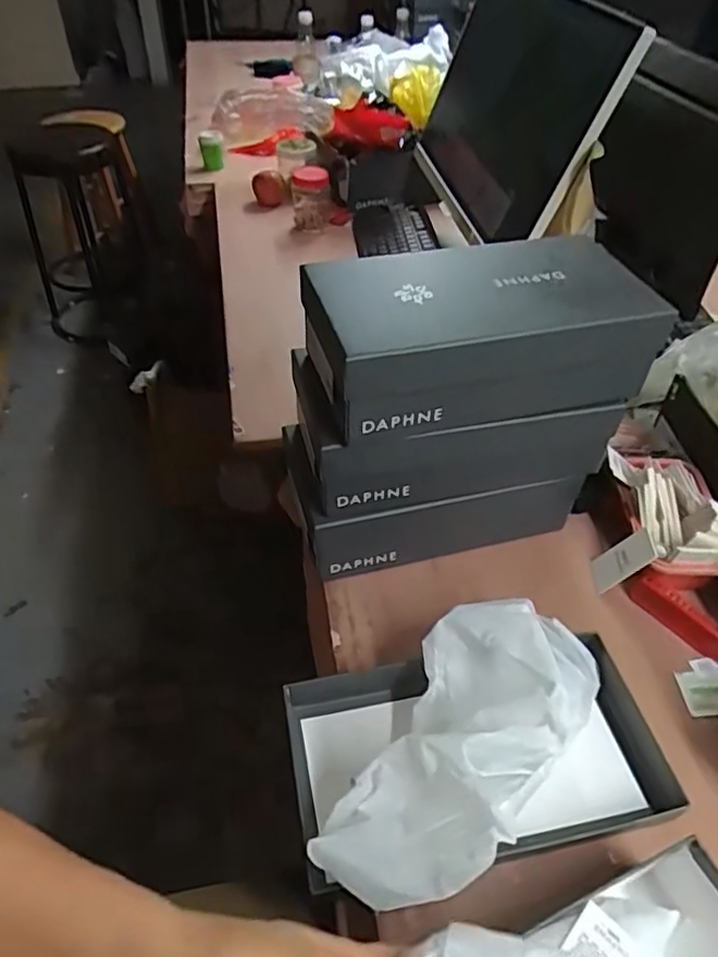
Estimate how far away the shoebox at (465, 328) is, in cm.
60.2
